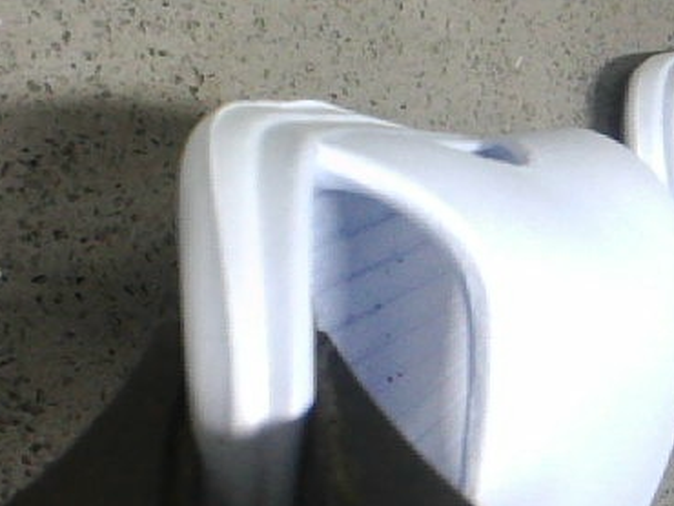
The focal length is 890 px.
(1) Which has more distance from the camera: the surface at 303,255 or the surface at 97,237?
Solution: The surface at 97,237 is deeper.
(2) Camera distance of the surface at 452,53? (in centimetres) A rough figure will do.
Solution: Around 31 cm.
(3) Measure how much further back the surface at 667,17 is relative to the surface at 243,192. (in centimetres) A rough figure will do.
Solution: Approximately 30 cm.
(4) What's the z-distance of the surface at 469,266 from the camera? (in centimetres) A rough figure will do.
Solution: That's 15 cm.
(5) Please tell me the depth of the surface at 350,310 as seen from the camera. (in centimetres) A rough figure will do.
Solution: The camera is 17 cm from the surface at 350,310.
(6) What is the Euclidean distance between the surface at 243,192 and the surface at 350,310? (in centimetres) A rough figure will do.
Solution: Close to 6 cm.
